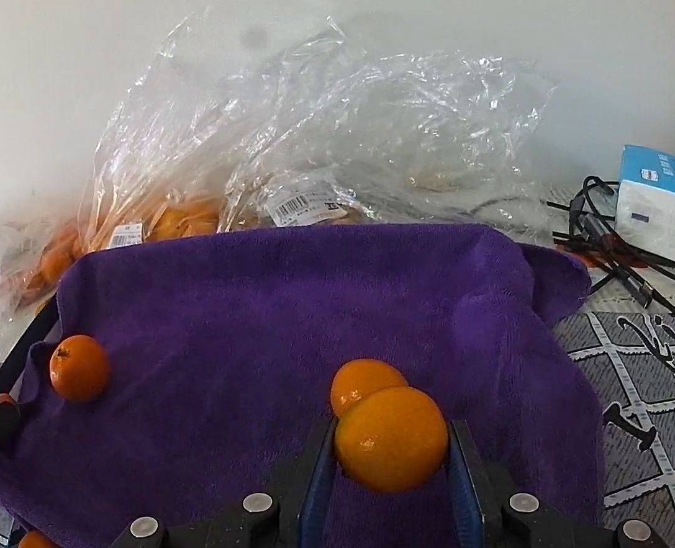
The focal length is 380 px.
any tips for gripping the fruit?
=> Grip gently so it doesn't bruise
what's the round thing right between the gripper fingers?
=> It's an orange citrus fruit.
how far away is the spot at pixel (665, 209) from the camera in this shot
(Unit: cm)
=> Estimated at 20.8 centimetres.
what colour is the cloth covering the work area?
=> Deep purple
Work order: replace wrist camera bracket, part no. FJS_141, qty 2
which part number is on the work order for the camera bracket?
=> The part number is FJS_141.
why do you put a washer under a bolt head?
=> It spreads the clamping load and protects the surface underneath.
